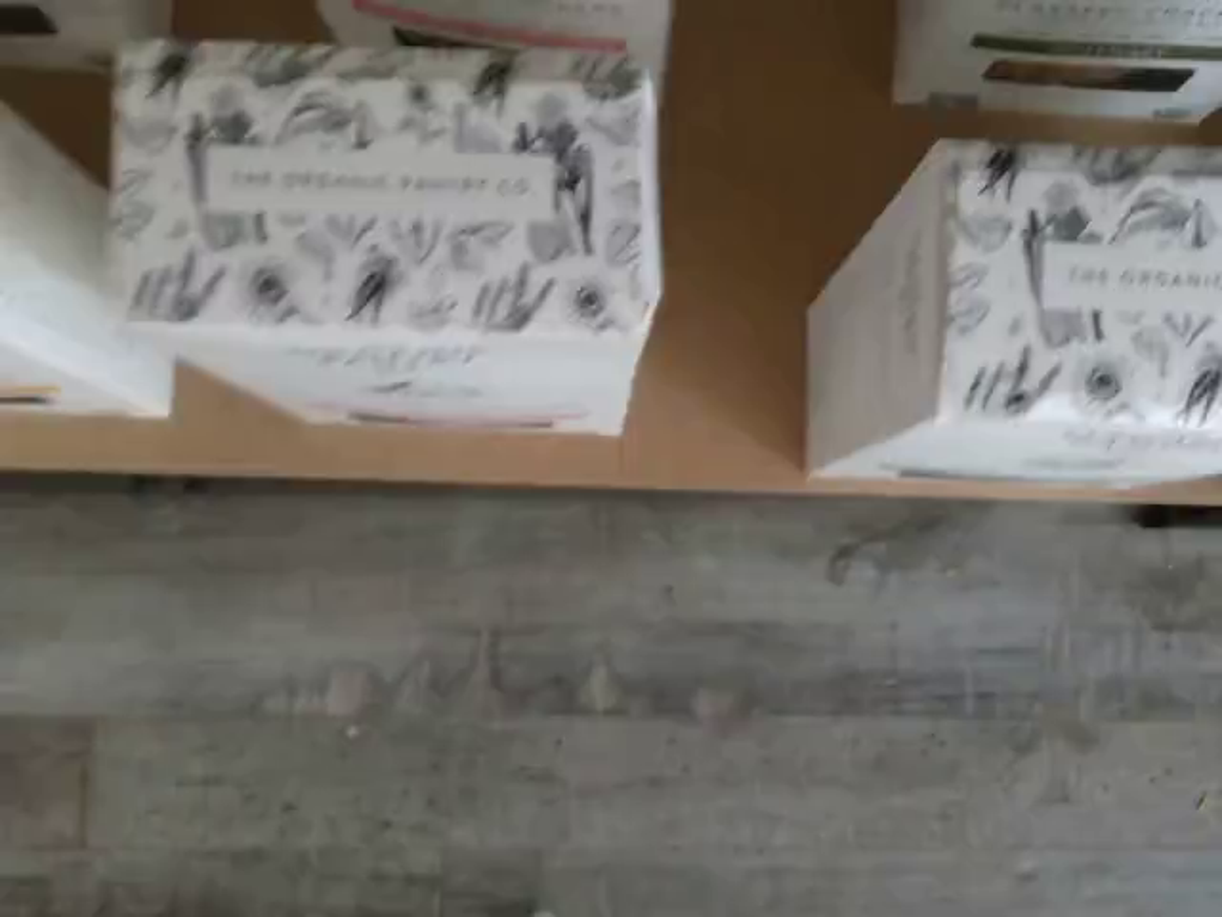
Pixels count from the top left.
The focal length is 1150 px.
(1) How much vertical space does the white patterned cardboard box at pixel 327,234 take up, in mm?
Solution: It stands 188 mm high.
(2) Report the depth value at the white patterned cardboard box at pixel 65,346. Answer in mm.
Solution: That's 344 mm.
